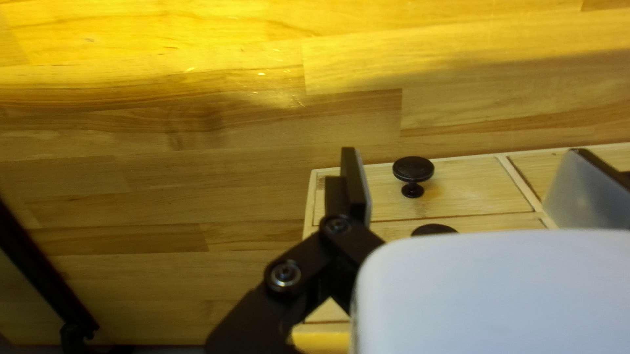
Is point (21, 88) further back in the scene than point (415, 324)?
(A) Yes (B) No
(A) Yes
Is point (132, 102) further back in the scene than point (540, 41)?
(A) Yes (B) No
(A) Yes
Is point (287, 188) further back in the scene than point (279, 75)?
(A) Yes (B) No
(A) Yes
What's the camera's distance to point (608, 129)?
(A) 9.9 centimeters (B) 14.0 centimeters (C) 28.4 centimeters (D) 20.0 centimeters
(C) 28.4 centimeters
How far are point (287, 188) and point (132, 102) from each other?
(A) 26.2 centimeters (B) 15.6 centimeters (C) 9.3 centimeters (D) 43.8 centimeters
(B) 15.6 centimeters
